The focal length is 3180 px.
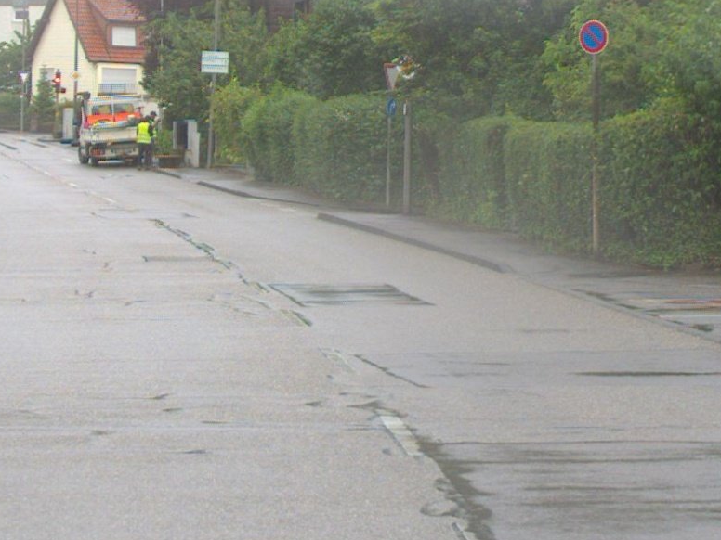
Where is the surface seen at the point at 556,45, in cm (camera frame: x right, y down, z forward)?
(341, -392, 5577)

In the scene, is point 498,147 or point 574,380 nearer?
point 574,380

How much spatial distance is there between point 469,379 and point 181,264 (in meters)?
17.5

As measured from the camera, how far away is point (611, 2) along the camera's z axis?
47165 millimetres

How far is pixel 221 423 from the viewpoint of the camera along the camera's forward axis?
715 inches

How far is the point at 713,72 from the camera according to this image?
38.8 m

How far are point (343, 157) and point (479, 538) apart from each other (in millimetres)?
61059

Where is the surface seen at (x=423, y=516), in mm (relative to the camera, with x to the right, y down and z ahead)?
(269, 1050, 13702)

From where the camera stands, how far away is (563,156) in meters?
46.4

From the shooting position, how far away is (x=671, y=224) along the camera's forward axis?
129 ft

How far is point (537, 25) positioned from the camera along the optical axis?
5598 centimetres

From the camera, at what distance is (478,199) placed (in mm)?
57939

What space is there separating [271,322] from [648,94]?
16865mm

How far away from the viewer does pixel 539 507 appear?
13.9 m

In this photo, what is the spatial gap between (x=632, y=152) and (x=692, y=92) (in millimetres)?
1122

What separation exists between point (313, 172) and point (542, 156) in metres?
31.4

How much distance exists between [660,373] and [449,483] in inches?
273

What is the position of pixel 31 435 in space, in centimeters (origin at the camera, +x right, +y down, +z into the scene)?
(-179, 89, 1726)

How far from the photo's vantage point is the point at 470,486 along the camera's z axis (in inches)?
584
